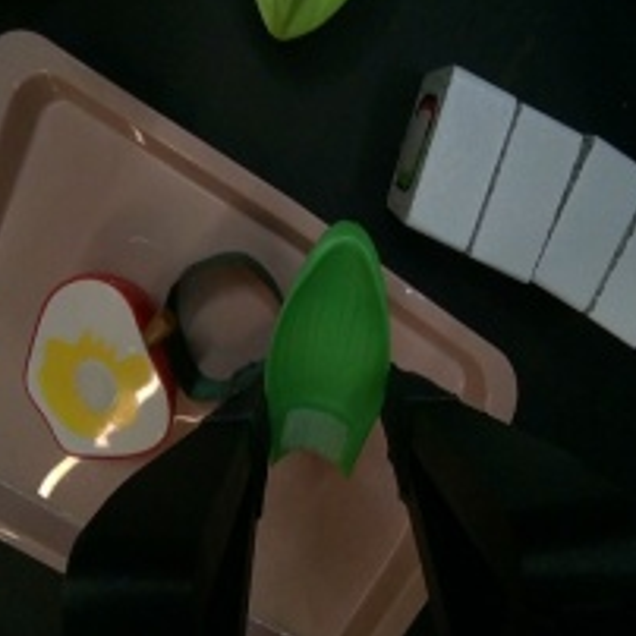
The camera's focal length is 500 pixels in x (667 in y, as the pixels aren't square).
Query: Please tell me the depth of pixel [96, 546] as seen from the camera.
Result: 7 centimeters
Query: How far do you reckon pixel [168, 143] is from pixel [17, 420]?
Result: 11 centimeters
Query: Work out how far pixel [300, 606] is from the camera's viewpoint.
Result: 22 centimeters
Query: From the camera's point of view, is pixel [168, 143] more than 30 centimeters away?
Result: no
